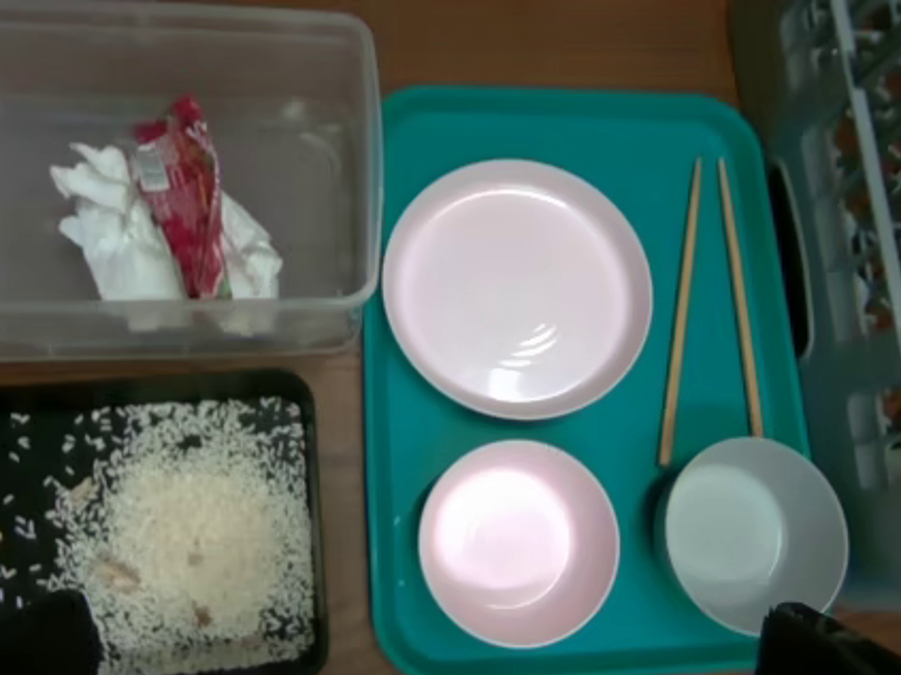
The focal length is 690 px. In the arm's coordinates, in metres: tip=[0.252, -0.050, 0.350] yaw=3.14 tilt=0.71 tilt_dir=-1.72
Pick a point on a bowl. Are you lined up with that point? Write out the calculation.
Bowl: pixel (520, 520)
Spot straight below the gripper: (356, 572)
Gap right in the image ≈ 0.106 m
Gap up in the image ≈ 0.033 m
Image right, in the arm's axes = (cos(yaw), sin(yaw)) = (cos(3.14), sin(3.14)) = (-1.000, 0.002)
Image up, in the arm's axes = (-sin(yaw), cos(yaw)) = (-0.002, -1.000)
Move = gap right × image right + gap up × image up = 0.106 × (-1.000, 0.002) + 0.033 × (-0.002, -1.000) = (-0.106, -0.033) m
Target = tip + move = (0.252, -0.050) + (-0.106, -0.033) = (0.146, -0.083) m
Length of the move = √((-0.106)² + (-0.033)²) = 0.111 m
Lined up (within 0.02 m)? 0.111 ≥ 0.02, so no
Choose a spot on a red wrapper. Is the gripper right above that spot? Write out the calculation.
Red wrapper: pixel (175, 156)
Spot straight below the gripper: (356, 572)
Gap right in the image ≈ -0.123 m
Gap up in the image ≈ 0.257 m
Image right, in the arm's axes = (cos(yaw), sin(yaw)) = (cos(3.14), sin(3.14)) = (-1.000, 0.002)
Image up, in the arm's axes = (-sin(yaw), cos(yaw)) = (-0.002, -1.000)
Move = gap right × image right + gap up × image up = -0.123 × (-1.000, 0.002) + 0.257 × (-0.002, -1.000) = (0.122, -0.257) m
Target = tip + move = (0.252, -0.050) + (0.122, -0.257) = (0.374, -0.307) m
Length of the move = √(0.122² + (-0.257)²) = 0.284 m
Lined up (within 0.02 m)? 0.284 ≥ 0.02, so no
